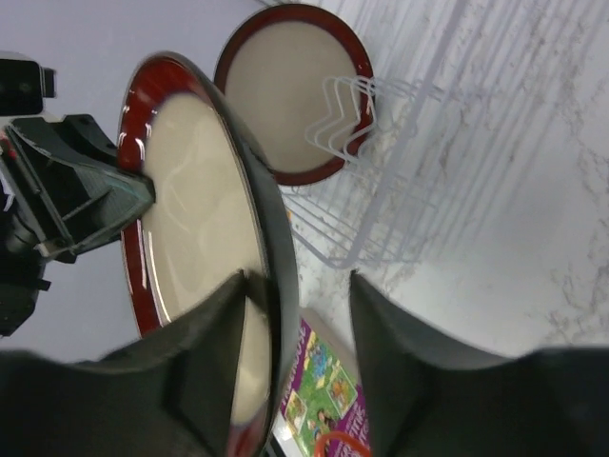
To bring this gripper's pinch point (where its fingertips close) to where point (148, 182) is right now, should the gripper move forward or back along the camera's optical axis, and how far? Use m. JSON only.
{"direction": "forward", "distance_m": 0.083}

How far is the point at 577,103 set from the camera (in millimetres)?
290

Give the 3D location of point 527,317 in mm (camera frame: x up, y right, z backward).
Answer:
(-69, 176, -288)

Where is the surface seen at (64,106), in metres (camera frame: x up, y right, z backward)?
(0.226, -0.438, -0.676)

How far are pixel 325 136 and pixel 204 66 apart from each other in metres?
0.449

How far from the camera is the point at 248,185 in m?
0.112

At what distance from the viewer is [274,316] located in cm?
11.4

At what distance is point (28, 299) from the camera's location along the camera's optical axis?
33.8cm

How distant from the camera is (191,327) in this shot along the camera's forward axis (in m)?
0.090

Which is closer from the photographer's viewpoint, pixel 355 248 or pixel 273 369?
pixel 273 369

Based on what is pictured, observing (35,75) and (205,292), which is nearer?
(205,292)

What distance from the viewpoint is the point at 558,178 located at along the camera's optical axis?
0.291 metres

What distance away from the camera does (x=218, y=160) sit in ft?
0.543

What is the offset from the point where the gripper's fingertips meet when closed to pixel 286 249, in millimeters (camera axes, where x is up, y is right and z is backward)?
(14, -3, 30)

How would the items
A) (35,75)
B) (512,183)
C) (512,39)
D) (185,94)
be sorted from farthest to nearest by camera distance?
(512,39), (512,183), (35,75), (185,94)

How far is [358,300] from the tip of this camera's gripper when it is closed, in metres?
0.032

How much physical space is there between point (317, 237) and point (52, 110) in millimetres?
544

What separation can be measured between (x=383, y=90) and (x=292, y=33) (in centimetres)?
14.3

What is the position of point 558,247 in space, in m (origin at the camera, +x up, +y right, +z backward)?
(-0.013, 0.195, -0.281)

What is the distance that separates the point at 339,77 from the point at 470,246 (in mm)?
249

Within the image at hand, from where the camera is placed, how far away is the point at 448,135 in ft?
1.268

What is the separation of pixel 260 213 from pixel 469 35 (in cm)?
39.3

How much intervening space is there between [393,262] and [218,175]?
0.285m

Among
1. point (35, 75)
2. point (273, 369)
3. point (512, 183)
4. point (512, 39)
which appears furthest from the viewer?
point (512, 39)

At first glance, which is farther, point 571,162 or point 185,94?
point 571,162

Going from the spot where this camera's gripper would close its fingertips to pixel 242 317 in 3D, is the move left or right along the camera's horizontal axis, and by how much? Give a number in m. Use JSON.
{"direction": "left", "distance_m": 0.020}

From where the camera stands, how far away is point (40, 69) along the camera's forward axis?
0.933 ft
